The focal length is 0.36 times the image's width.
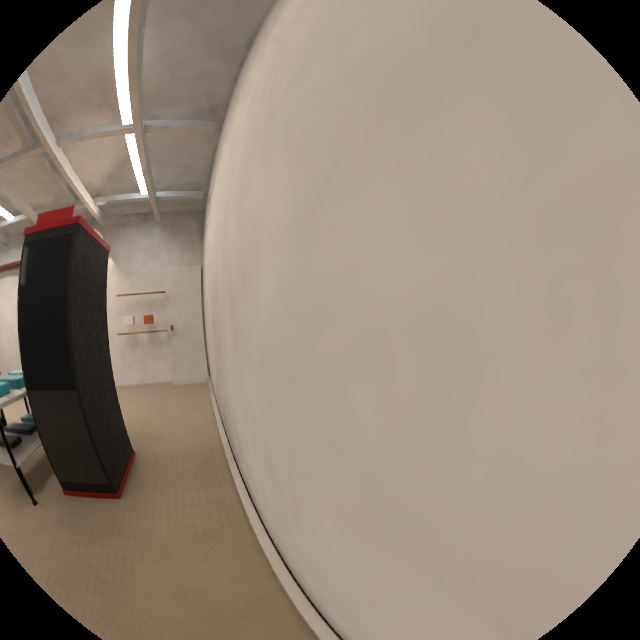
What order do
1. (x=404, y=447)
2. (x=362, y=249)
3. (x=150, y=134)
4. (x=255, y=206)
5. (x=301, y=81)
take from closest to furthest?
(x=404, y=447)
(x=362, y=249)
(x=301, y=81)
(x=255, y=206)
(x=150, y=134)

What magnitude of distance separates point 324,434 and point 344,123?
1.105 ft

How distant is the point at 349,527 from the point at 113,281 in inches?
229.44

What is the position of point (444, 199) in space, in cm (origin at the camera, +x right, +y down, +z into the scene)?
(7.1, -6.8, 10.7)

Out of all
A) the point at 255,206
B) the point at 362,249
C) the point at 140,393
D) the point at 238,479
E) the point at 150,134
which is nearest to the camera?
the point at 362,249

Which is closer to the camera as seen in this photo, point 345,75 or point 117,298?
point 345,75

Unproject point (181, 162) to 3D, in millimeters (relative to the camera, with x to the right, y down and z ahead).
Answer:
(-2293, -2607, 2758)

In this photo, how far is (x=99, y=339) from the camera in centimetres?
135.8

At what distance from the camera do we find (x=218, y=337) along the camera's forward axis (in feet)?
4.701

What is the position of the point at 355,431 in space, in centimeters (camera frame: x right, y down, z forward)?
(3.3, 10.3, 19.7)

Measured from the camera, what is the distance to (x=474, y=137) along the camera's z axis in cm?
7.9

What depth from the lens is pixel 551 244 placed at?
6.1 centimetres

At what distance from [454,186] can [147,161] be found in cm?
391.4

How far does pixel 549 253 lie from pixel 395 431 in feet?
0.493

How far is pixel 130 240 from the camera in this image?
12.534ft

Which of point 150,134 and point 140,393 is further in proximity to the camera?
point 140,393

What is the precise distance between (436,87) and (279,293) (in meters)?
0.313

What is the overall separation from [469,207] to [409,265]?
0.053m

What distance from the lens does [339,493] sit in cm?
22.9

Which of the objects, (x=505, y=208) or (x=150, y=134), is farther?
(x=150, y=134)

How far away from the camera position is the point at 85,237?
1036mm

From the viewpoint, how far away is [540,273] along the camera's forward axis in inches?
2.68

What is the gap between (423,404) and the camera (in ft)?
0.433
